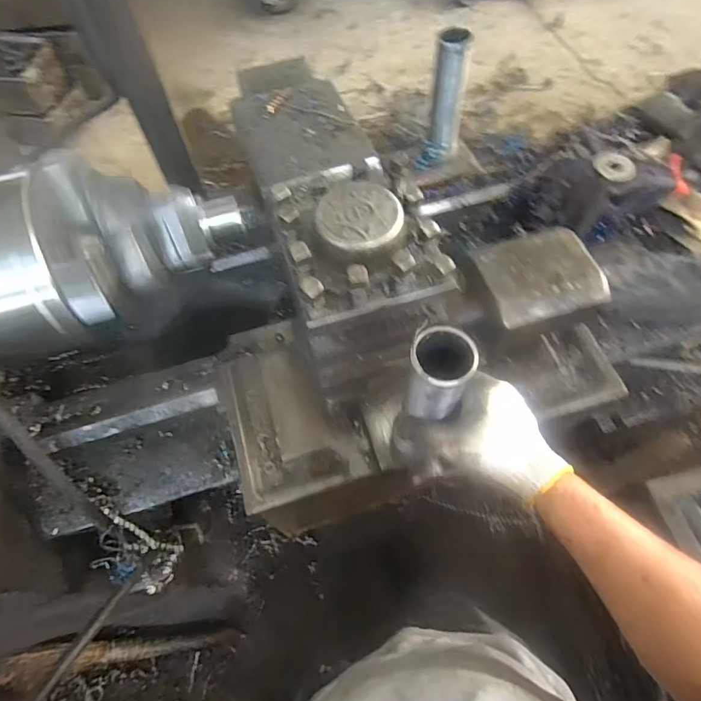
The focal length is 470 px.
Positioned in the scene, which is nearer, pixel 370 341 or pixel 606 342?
pixel 370 341

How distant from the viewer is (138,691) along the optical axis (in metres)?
1.13

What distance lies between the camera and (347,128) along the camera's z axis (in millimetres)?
723

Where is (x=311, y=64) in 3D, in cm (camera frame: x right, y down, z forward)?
(-19.3, -143.1, 232.0)

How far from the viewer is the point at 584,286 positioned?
1.753ft

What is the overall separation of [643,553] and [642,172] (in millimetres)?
521

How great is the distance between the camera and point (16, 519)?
23.49 inches

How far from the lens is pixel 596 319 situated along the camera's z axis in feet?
2.45

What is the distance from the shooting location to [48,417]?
2.025ft

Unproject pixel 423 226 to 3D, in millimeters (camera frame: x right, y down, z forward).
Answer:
(71, -122, 458)

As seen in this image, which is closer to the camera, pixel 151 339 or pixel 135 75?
pixel 151 339

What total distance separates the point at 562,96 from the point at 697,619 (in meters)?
2.40

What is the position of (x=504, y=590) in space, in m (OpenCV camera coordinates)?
(0.410, 0.635, 1.275)

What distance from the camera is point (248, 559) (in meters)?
1.30

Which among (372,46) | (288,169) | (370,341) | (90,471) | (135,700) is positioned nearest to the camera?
(370,341)

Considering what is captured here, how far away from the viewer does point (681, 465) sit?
51.67 inches

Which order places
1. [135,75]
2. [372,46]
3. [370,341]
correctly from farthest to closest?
[372,46]
[135,75]
[370,341]

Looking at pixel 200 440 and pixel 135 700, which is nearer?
pixel 200 440

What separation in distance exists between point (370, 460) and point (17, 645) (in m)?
1.01

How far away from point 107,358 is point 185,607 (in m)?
0.79

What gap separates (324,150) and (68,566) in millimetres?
719

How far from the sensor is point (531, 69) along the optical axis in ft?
7.40

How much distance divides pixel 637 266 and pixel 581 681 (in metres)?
1.06
